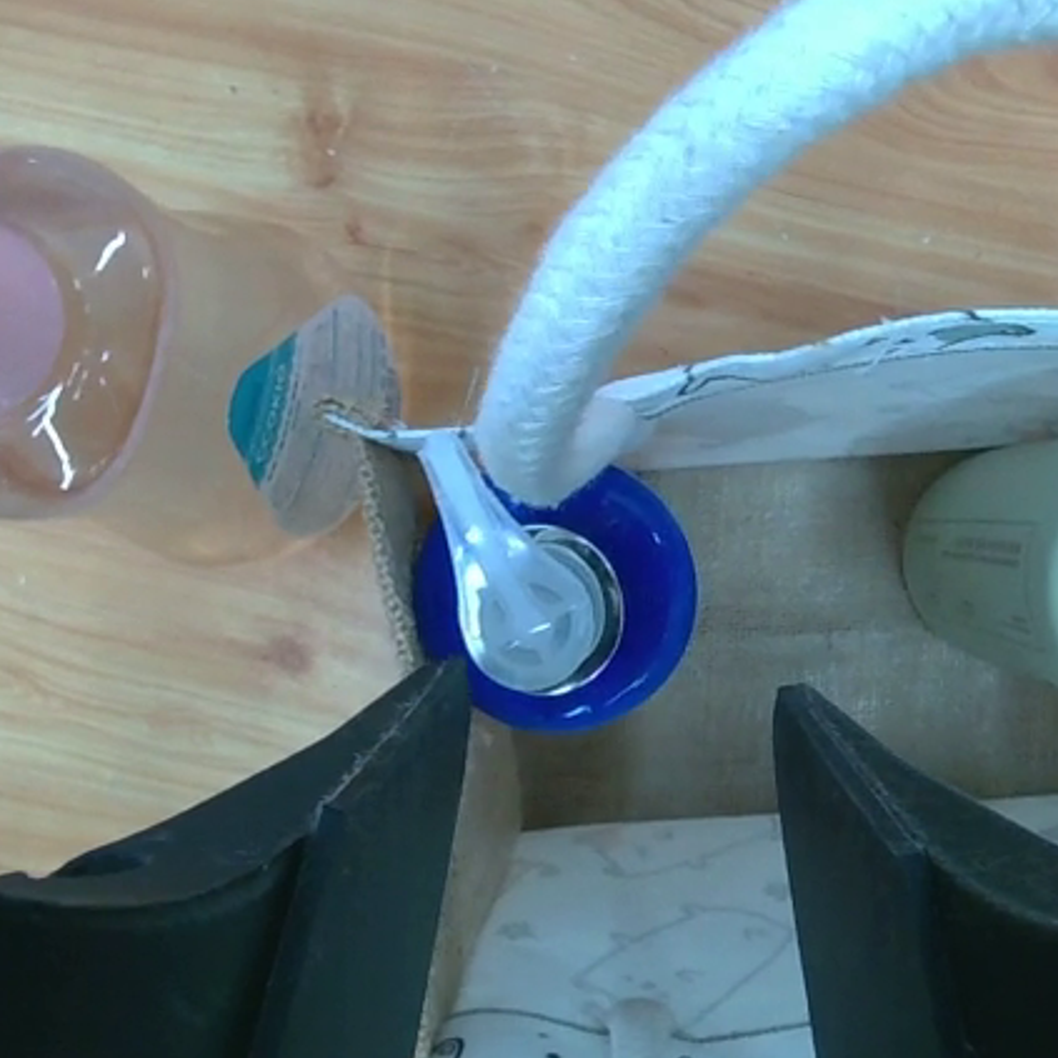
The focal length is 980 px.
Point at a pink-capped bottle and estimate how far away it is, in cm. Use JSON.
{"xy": [66, 346], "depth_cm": 15.3}
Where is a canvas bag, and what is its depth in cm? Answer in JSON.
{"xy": [616, 881], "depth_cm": 27.9}
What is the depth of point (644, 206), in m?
0.075
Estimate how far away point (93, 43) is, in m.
0.315
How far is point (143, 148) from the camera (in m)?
0.317
